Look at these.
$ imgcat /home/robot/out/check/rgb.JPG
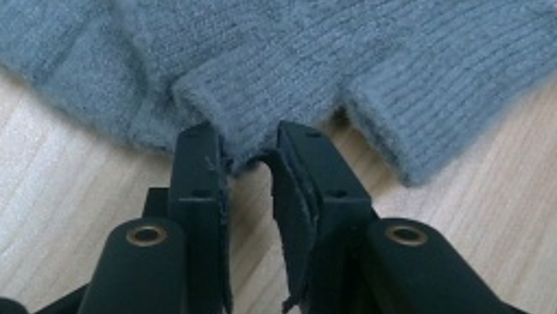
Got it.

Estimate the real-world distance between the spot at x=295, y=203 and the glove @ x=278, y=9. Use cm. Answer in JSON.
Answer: {"answer_cm": 5.0}
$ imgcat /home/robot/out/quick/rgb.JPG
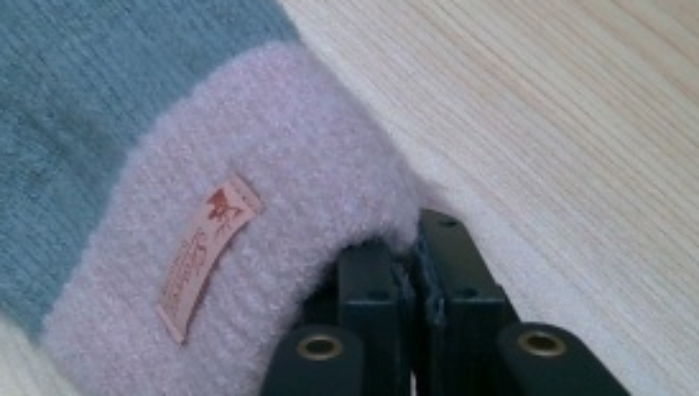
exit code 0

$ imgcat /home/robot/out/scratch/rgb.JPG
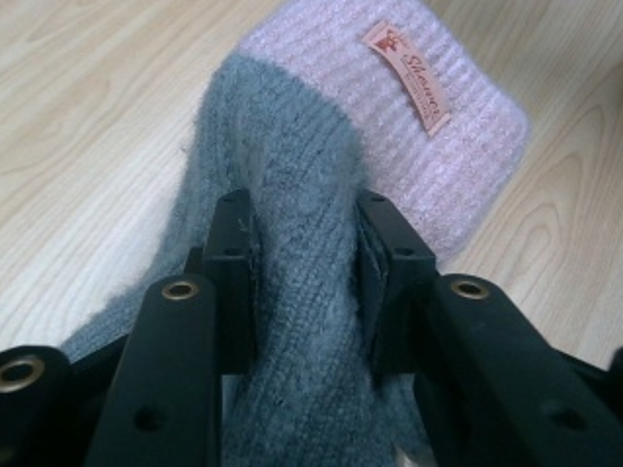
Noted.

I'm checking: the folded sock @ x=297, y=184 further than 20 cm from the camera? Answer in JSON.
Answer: {"answer": false}
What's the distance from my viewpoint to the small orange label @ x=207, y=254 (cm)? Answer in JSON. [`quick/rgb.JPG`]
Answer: {"answer_cm": 9.6}
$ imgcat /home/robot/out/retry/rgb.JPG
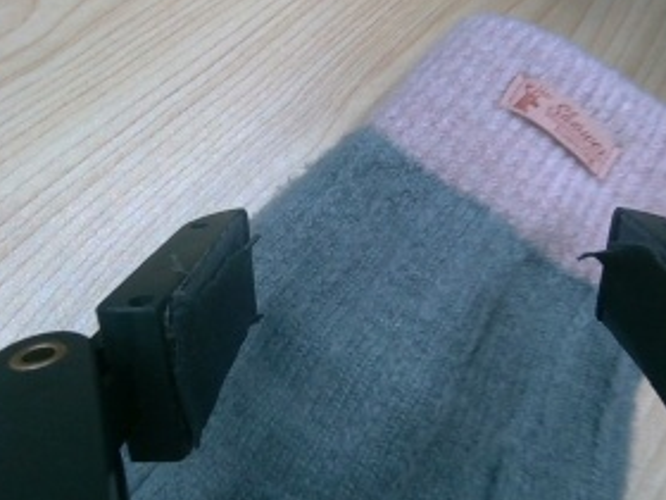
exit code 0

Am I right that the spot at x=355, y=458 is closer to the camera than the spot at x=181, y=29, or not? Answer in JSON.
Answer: {"answer": true}
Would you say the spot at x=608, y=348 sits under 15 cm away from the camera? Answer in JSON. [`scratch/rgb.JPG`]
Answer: {"answer": false}
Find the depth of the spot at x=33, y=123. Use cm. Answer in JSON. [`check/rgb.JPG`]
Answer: {"answer_cm": 11.4}
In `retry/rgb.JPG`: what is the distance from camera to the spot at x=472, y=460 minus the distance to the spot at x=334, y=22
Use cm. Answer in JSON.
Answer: {"answer_cm": -7.4}
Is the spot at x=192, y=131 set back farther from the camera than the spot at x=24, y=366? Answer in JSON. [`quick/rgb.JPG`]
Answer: {"answer": false}
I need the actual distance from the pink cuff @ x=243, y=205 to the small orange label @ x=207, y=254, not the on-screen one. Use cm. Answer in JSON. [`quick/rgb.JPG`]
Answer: {"answer_cm": 1.0}
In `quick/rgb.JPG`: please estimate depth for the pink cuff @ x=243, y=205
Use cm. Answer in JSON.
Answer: {"answer_cm": 9.7}
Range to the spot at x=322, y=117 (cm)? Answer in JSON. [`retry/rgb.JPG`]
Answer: {"answer_cm": 16.3}
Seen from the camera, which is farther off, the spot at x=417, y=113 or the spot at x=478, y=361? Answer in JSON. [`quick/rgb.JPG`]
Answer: {"answer": "spot at x=417, y=113"}
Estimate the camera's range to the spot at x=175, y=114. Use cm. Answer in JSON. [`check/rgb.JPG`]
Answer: {"answer_cm": 10.5}
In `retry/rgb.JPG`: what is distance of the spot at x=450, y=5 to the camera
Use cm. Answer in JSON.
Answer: {"answer_cm": 19.1}
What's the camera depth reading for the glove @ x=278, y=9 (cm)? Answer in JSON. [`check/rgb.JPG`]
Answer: {"answer_cm": 11.3}
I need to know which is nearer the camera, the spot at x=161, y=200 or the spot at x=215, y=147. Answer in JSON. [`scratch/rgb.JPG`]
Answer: {"answer": "spot at x=215, y=147"}
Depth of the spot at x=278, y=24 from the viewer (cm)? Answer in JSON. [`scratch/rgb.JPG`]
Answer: {"answer_cm": 12.8}
